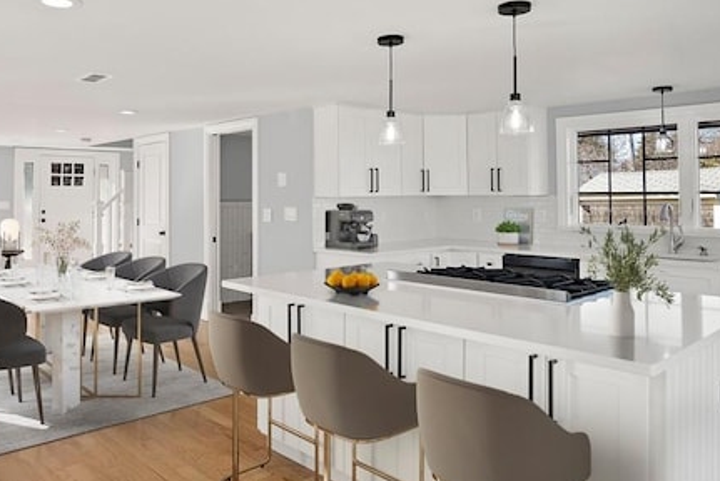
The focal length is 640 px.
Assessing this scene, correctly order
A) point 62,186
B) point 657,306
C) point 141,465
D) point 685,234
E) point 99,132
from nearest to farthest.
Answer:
point 657,306 → point 141,465 → point 685,234 → point 99,132 → point 62,186

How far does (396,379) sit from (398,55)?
203 centimetres

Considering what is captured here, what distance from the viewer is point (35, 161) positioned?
9.54 meters

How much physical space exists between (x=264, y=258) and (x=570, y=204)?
2.89 m

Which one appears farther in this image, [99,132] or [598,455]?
[99,132]

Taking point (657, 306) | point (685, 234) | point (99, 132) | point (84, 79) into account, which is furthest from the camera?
point (99, 132)

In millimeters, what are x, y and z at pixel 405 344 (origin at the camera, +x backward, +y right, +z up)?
(-2776, 187, -443)

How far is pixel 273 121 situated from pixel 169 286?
6.41ft

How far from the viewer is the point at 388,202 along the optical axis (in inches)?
250

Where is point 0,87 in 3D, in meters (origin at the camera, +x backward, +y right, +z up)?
(-4.40, -2.64, 1.12)

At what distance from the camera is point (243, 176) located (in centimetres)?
821

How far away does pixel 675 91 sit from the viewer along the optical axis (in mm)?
5062

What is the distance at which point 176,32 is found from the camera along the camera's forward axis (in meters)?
3.04

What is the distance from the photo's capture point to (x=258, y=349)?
108 inches

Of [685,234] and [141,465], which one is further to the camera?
[685,234]

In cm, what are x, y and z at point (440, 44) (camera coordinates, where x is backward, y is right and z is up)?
(-340, 42, 105)

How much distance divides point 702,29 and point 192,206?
5266mm

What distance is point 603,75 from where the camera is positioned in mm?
4408

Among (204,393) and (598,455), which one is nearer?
(598,455)

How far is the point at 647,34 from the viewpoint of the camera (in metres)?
3.29

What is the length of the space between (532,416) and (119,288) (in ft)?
11.2

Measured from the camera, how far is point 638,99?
546 cm

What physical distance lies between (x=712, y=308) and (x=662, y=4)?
1283 millimetres
